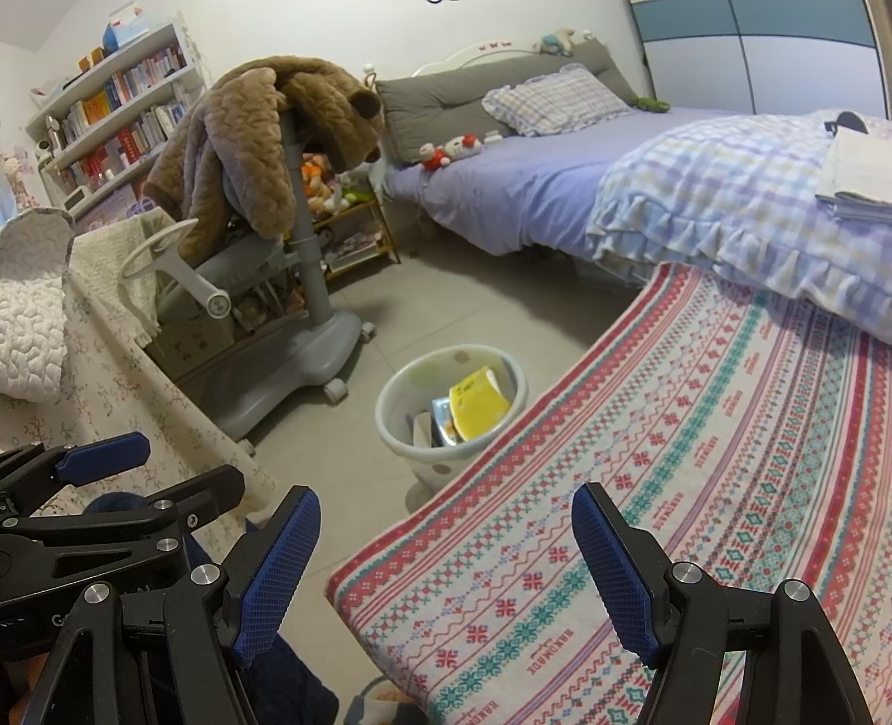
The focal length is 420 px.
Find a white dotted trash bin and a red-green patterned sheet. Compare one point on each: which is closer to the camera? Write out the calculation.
White dotted trash bin: at (428, 378), depth ~ 60.4 cm
Red-green patterned sheet: at (729, 414), depth ~ 31.4 cm
Comparison: 31.4 < 60.4
Closer to the camera: red-green patterned sheet
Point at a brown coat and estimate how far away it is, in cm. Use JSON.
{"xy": [230, 131], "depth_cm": 70.8}
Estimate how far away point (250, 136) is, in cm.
72.6
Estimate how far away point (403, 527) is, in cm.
35.3
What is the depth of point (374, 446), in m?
0.936
